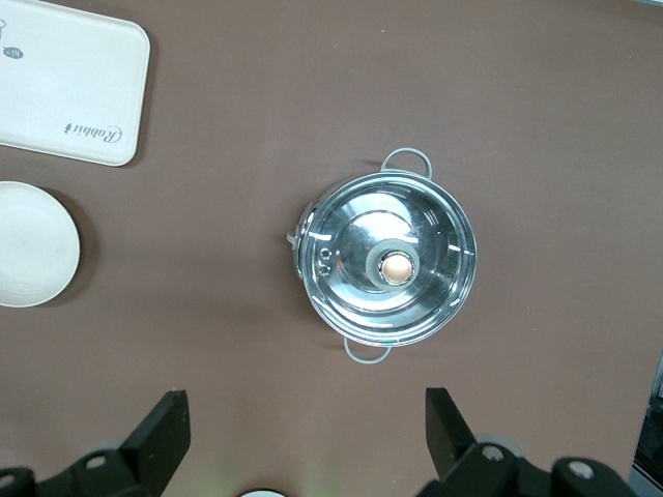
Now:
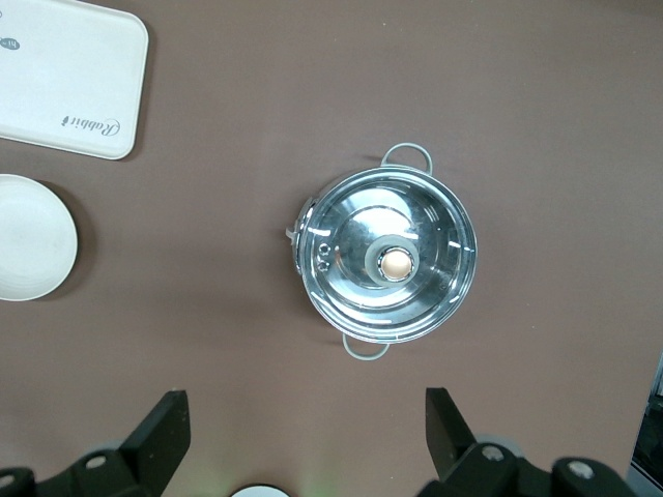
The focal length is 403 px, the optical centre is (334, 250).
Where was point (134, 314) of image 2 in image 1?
[136, 319]
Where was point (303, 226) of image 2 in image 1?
[303, 231]
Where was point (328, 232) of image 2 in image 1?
[329, 236]
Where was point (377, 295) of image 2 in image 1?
[378, 299]
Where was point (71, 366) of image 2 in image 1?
[74, 371]
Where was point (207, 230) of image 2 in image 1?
[209, 235]
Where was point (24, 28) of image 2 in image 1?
[27, 37]
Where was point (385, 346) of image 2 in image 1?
[387, 349]
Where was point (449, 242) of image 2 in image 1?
[448, 246]
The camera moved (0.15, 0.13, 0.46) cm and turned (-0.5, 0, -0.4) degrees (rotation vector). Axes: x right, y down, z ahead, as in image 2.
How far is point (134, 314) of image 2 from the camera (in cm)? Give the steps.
In image 1: (136, 319)
Lens distortion: small
Without the rotation = (136, 319) rotated by (0.5, 0, 0.4) degrees = (136, 314)
Disparity in x = 136 − 134 = 2 px, too small to triangulate
Depth by eye ≈ 66.9 cm
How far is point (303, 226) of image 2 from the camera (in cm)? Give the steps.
In image 1: (303, 231)
Lens distortion: small
Without the rotation = (303, 231) rotated by (0.5, 0, 0.4) degrees = (303, 227)
Disparity in y = 227 − 226 = 1 px, too small to triangulate
Depth by eye ≈ 55.3 cm
